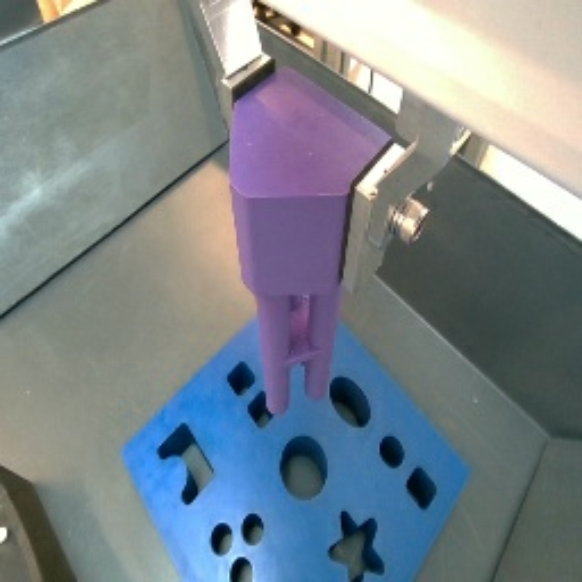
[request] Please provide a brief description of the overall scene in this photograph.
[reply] A robotic or hand-held gripper with metal fingers is holding an object that has a wide, angular body and narrow prongs pointing downwards. Below it, a flat board with variously shaped holes rests on the floor of a grey, walled enclosure.
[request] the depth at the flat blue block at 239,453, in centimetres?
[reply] ~32.3 cm
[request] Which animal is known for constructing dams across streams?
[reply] The beaver is known for constructing dams across streams.
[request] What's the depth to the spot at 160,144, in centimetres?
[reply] ~52.5 cm
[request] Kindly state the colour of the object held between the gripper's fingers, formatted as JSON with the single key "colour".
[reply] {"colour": "purple"}
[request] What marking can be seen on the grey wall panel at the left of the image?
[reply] Pale, whitish smudges
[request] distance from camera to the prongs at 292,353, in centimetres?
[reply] ~18.7 cm
